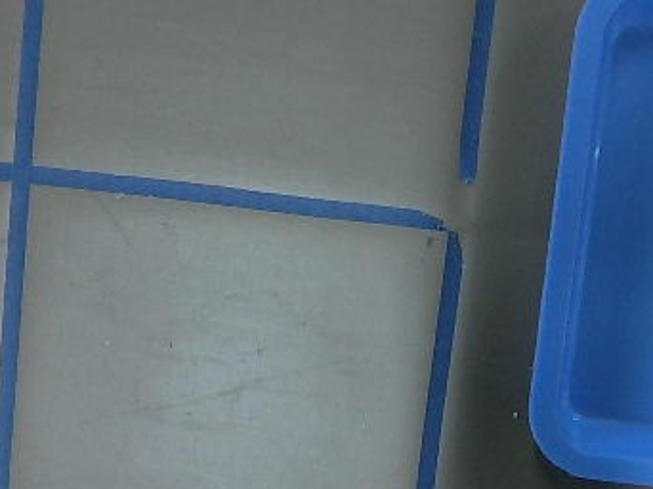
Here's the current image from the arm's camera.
Prompt: What's the distance from my viewpoint to the spot at pixel (354, 396)?
Options: 2109 mm | 807 mm | 1305 mm | 500 mm
Response: 500 mm

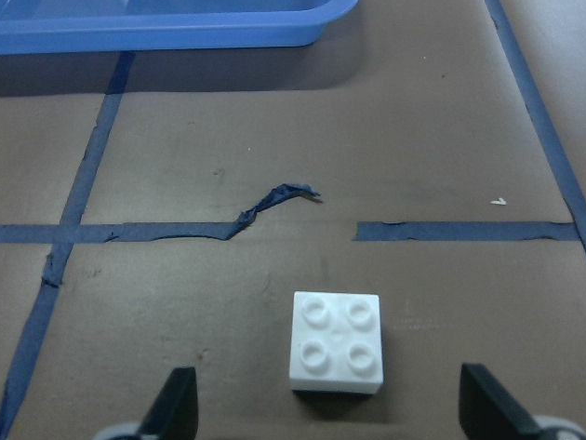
Prompt: What's the distance from my viewpoint to the spot at pixel (460, 115)?
Options: 2443 mm | 235 mm | 1120 mm | 513 mm
Response: 235 mm

